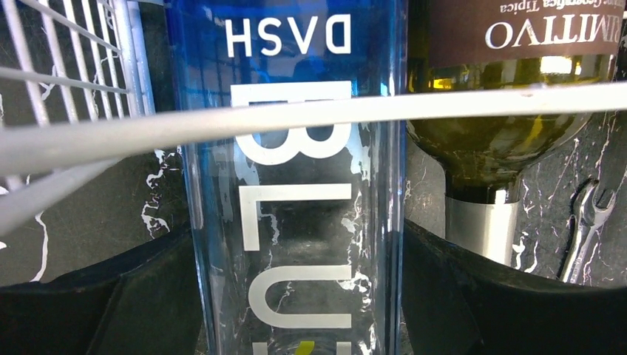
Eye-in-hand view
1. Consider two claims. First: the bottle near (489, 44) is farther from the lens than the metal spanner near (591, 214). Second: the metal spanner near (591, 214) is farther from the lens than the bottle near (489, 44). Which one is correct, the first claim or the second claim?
the second claim
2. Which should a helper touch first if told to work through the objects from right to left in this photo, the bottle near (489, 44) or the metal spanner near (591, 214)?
the metal spanner
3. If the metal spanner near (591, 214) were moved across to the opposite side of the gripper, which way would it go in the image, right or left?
left
